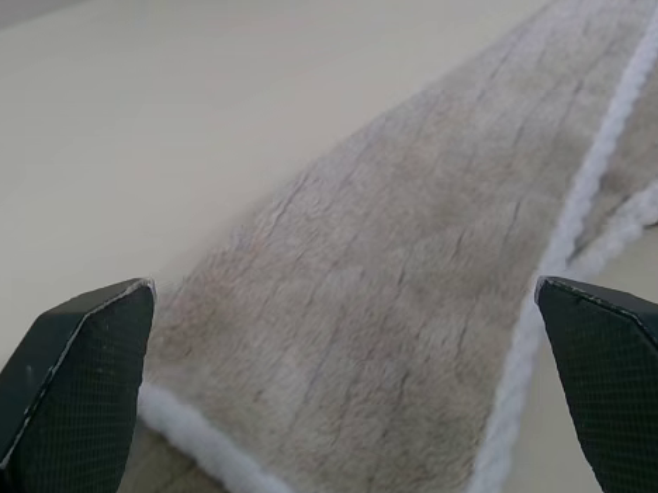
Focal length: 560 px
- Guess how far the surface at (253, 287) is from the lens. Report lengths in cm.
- It's roughly 15.1 cm from the lens.
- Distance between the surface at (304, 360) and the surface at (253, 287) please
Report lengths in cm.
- Around 2.7 cm.
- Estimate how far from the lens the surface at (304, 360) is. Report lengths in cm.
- 13.4 cm, roughly.
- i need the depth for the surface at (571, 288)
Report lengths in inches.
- It's roughly 3.7 in from the lens.
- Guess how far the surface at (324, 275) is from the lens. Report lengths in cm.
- Looks like 15.3 cm.
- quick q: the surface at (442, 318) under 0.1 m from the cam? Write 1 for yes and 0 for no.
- 0
